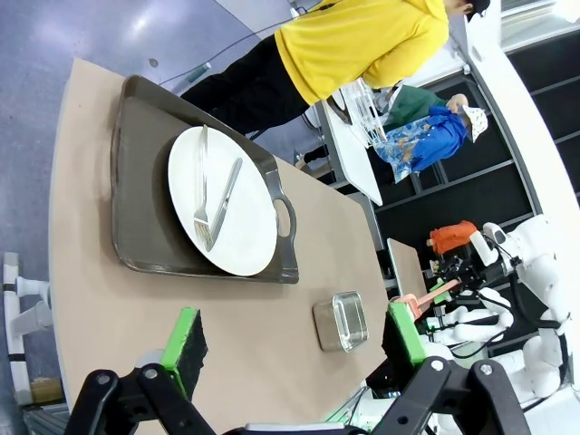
From the camera's point of view, which is nearer: the spot at pixel (155,287) or the spot at pixel (351,70)?
1. the spot at pixel (155,287)
2. the spot at pixel (351,70)
-> 1
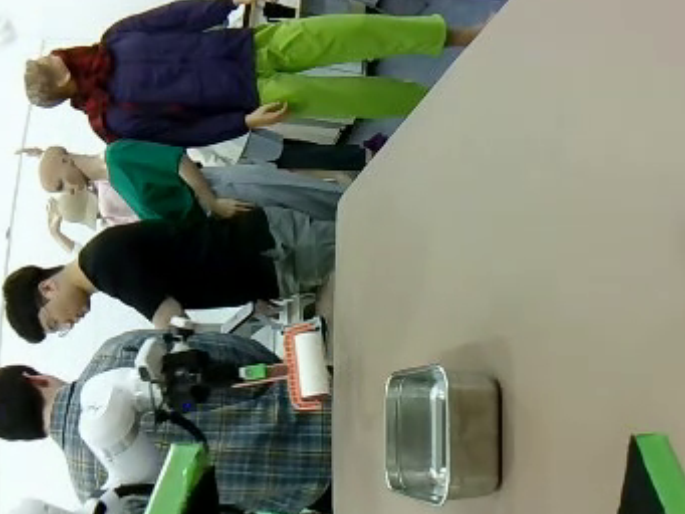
From the camera's point of view, which is nearer: the spot at pixel (683,177) or the spot at pixel (473,288)?
1. the spot at pixel (683,177)
2. the spot at pixel (473,288)
-> 1
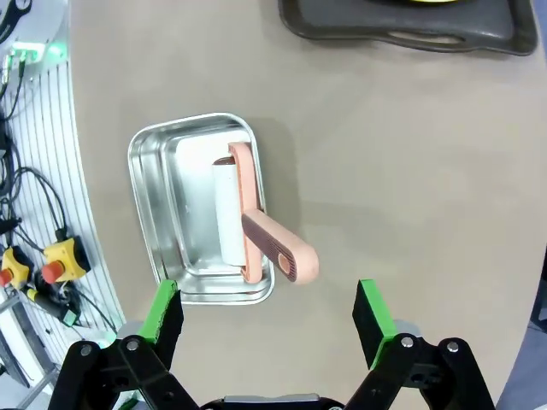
From the camera's point of view, which is nearer: the spot at pixel (136,345) or the spot at pixel (82,192)?
1. the spot at pixel (136,345)
2. the spot at pixel (82,192)
-> 1
